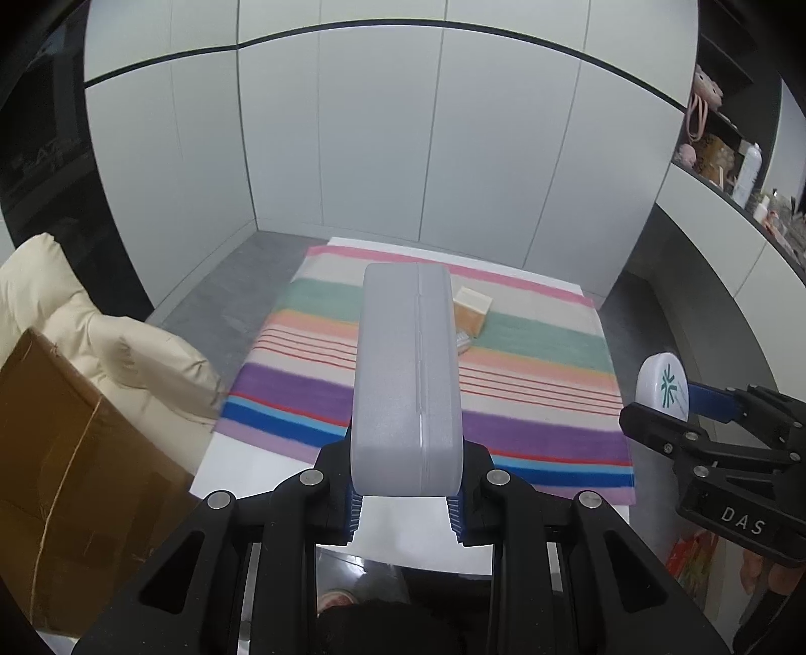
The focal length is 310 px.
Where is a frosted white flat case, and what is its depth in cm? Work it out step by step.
Pixel: (407, 378)
Edges: (354, 380), (459, 380)
Span in pixels = 459 - 354 = 105 px
Real span: about 2.8 cm
Distance from the camera = focal length * real span / span in pixels = 310 * 2.8 / 105 = 8.3 cm
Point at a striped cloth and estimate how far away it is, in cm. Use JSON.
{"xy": [529, 403], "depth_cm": 38.3}
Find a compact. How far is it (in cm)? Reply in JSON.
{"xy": [663, 386], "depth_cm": 11.7}
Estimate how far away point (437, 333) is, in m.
0.09
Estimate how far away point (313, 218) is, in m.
1.35
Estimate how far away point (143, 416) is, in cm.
35.7
